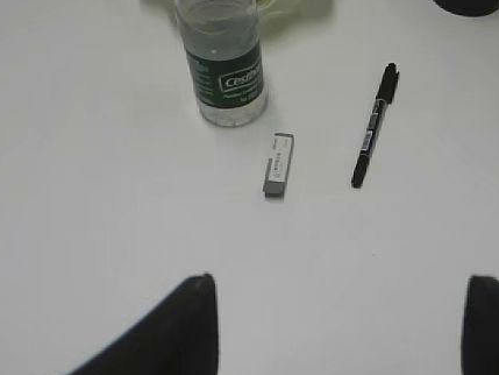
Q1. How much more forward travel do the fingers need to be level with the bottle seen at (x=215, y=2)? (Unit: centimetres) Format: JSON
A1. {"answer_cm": 30.2}

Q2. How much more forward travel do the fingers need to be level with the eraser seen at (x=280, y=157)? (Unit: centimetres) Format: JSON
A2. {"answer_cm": 32.1}

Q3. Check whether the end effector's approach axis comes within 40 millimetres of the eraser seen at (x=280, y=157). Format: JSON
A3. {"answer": false}

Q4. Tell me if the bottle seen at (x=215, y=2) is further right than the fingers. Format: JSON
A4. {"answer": false}

